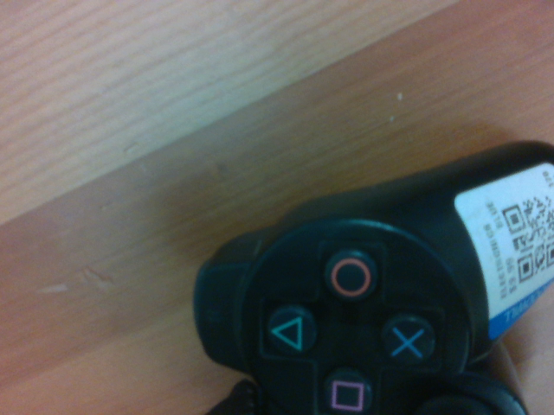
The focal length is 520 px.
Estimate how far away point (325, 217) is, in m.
0.10
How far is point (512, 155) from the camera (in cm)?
11.9
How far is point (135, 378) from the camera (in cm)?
15.5
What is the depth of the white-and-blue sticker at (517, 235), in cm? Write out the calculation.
True span ≈ 2.7 cm
Edge pixels: (502, 178), (534, 301)
Span in pixels = sqrt((534 - 502)^2 + (301 - 178)^2) = 127 px
Distance from the camera = focal length * true span / span in pixels = 520 * 2.7 / 127 = 11.1 cm
